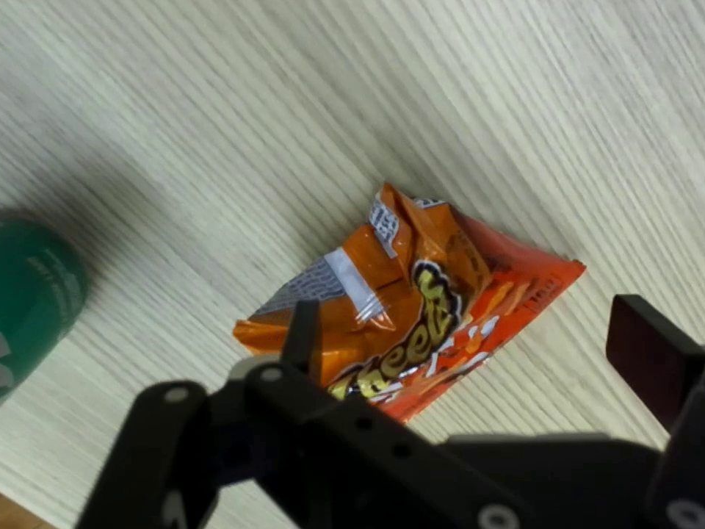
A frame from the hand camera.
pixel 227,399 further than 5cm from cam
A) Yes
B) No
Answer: A)
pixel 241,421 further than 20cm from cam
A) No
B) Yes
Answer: A)
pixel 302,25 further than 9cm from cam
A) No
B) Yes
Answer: B)
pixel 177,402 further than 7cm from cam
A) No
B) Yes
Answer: B)
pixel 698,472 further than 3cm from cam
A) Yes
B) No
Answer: A)
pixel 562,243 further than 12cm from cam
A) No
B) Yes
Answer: B)
